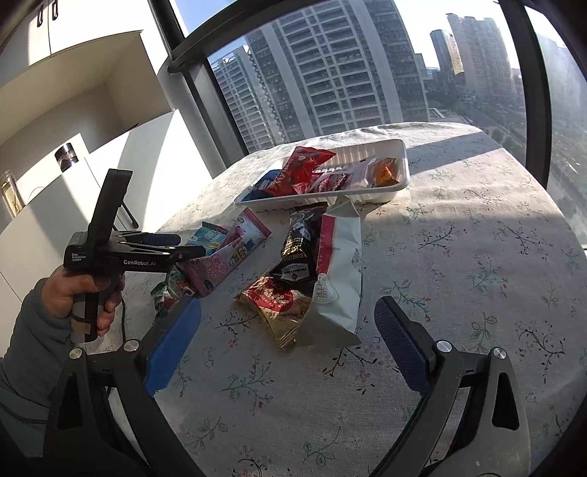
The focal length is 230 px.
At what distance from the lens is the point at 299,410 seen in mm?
119

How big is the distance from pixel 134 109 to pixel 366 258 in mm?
1040

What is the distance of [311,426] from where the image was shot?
0.107m

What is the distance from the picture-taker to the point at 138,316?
0.849ft

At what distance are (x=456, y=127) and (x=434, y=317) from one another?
548 millimetres

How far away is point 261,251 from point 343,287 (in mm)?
142

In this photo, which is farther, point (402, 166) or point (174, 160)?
point (174, 160)

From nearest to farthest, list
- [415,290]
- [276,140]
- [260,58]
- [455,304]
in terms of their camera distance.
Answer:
1. [455,304]
2. [415,290]
3. [260,58]
4. [276,140]

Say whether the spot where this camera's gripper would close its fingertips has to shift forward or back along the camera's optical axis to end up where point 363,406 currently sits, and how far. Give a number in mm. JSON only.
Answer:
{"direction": "back", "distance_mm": 22}

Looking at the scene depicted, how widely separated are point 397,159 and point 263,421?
1.247 feet

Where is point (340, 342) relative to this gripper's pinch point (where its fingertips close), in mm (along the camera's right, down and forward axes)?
(37, 38, 15)

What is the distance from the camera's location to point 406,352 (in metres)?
0.070

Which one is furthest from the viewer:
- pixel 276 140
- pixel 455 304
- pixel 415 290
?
pixel 276 140

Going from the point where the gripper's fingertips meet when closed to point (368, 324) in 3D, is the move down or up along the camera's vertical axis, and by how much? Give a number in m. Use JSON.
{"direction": "down", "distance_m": 0.030}

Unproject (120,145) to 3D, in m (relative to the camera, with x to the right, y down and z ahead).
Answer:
(-0.480, -0.264, 0.489)

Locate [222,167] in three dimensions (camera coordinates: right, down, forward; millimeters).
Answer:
(-252, -272, 852)

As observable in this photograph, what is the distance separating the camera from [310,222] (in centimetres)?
24.4

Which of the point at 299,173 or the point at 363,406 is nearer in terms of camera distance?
the point at 363,406

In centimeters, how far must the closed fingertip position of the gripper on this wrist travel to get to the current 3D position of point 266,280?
8.9

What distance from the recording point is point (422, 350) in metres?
0.062

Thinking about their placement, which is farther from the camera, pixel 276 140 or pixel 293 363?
pixel 276 140

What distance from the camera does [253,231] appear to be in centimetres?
29.2

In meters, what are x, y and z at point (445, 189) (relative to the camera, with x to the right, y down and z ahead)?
(0.211, -0.063, 0.243)

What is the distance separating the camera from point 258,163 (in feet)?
2.140

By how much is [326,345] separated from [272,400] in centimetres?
5.8

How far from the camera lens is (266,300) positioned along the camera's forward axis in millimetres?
190

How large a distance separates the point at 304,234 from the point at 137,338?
0.808 ft
